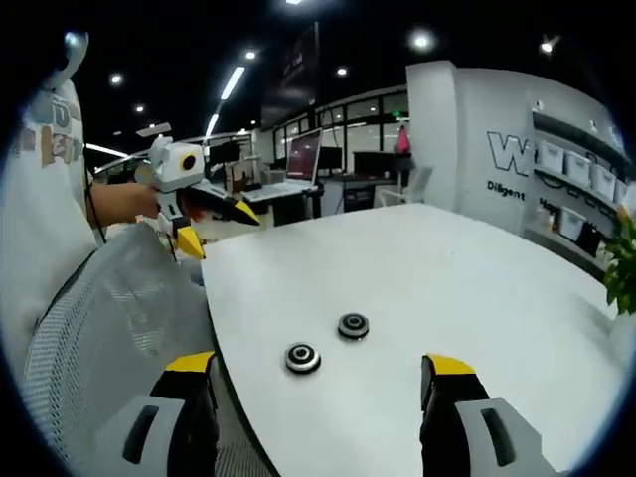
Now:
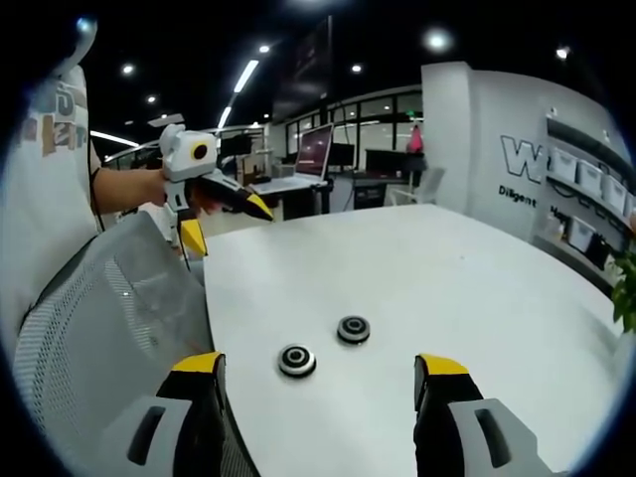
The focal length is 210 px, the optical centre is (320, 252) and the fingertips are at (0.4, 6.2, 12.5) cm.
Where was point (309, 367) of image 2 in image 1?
[314, 364]
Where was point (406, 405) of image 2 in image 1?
[410, 401]
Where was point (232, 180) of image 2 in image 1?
[219, 188]
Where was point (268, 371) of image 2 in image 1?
[276, 368]
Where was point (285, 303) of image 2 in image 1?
[286, 304]
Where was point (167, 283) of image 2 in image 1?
[167, 291]
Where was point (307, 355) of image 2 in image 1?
[312, 352]
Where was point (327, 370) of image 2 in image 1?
[330, 366]
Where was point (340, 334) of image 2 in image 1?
[341, 330]
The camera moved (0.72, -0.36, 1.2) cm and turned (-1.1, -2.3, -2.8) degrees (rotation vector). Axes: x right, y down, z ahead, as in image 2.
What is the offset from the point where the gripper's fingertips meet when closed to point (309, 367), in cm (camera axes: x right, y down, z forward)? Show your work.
Same point in image 1: (314, 364)
Lens distortion: too large to triangulate
Depth ~ 20.3 cm
Right of the camera ~ -1.2 cm
Down from the camera ~ 12.5 cm
From the fingertips = (right, down, depth) - fingertips = (-1.2, 12.5, 20.3) - (0.4, 6.2, 12.5) = (-1.6, 6.3, 7.8) cm
Would the fingertips close on that exact spot? no
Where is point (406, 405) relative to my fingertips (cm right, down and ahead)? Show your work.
Same point in image 1: (410, 401)
Lens distortion: too large to triangulate
Depth ~ 16.6 cm
Right of the camera ~ 9.2 cm
Down from the camera ~ 16.4 cm
From the fingertips = (right, down, depth) - fingertips = (9.2, 16.4, 16.6) - (0.4, 6.2, 12.5) = (8.8, 10.2, 4.1) cm
Would the fingertips close on that exact spot? no
